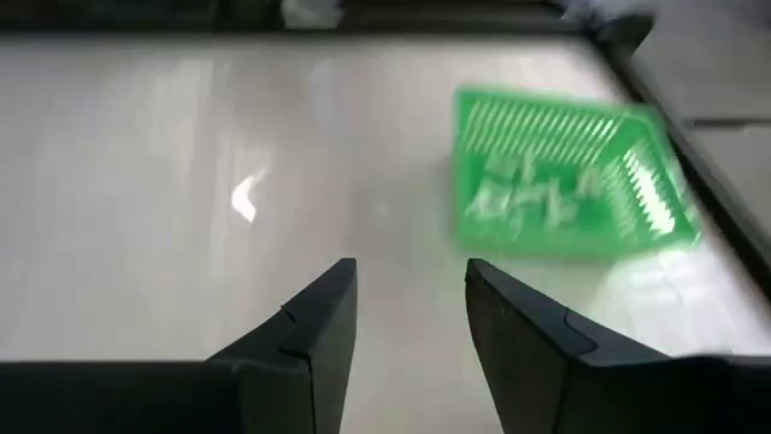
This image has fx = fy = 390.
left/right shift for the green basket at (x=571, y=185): 5.5in right
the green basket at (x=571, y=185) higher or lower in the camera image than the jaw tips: higher
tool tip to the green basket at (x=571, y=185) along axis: 8.1in
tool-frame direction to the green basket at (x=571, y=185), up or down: down
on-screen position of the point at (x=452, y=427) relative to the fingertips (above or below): below
